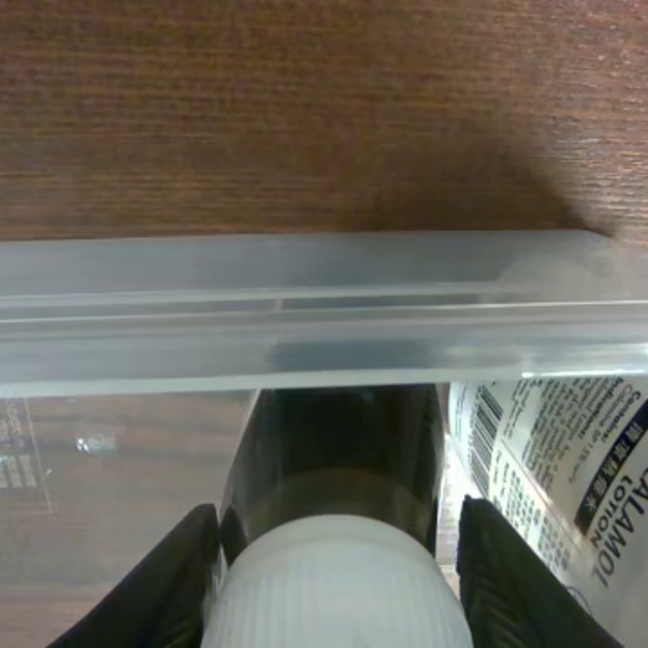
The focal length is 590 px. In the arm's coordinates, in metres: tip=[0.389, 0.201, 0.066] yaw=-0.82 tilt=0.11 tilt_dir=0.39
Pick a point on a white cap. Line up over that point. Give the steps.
White cap: at (335, 584)
Where the gripper would land: (307, 360)
Error right in the picture ≈ 0.002 m
Error up in the picture ≈ 0.015 m (measured parallel to the ground, though from here the point appears below the landing spot)
Picture right, in the arm's axes = (cos(yaw), sin(yaw)) = (cos(-0.82), sin(-0.82)) = (0.682, -0.731)
Picture up, in the arm's axes = (-sin(yaw), cos(yaw)) = (0.731, 0.682)
Move = error right * picture right + error up * picture up = 0.002 * (0.682, -0.731) + 0.015 * (0.731, 0.682) = (0.012, 0.009) m
New position = tip + move = (0.389, 0.201) + (0.012, 0.009) = (0.401, 0.210) m
Distance to move = sqrt(0.012^2 + 0.009^2) = 0.015 m
Already lined up (within 0.02 m)? 0.015 < 0.02, so yes
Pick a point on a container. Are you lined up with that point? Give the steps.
Container: at (56, 470)
Where the gripper would land: (307, 360)
Error right in the picture ≈ -0.077 m
Error up in the picture ≈ -0.035 m
Picture right, in the arm's axes = (cos(yaw), sin(yaw)) = (cos(-0.82), sin(-0.82)) = (0.682, -0.731)
Picture up, in the arm's axes = (-sin(yaw), cos(yaw)) = (0.731, 0.682)
Move = error right * picture right + error up * picture up = -0.077 * (0.682, -0.731) + (-0.035) * (0.731, 0.682) = (-0.078, 0.032) m
New position = tip + move = (0.389, 0.201) + (-0.078, 0.032) = (0.311, 0.233) m
Distance to move = sqrt((-0.078)^2 + 0.032^2) = 0.084 m
Lined up (within 0.02 m)? 0.084 >= 0.02, so no
